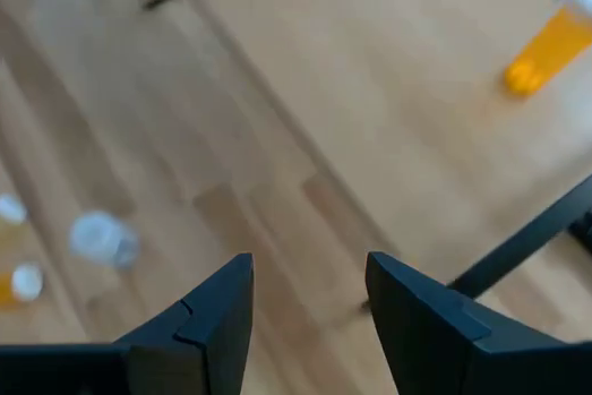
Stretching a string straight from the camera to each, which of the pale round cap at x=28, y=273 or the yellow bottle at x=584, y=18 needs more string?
The pale round cap.
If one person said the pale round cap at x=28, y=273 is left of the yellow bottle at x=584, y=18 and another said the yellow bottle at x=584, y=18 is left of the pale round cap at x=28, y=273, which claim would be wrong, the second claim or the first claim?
The second claim.
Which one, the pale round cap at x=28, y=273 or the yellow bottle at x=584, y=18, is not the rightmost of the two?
The pale round cap.
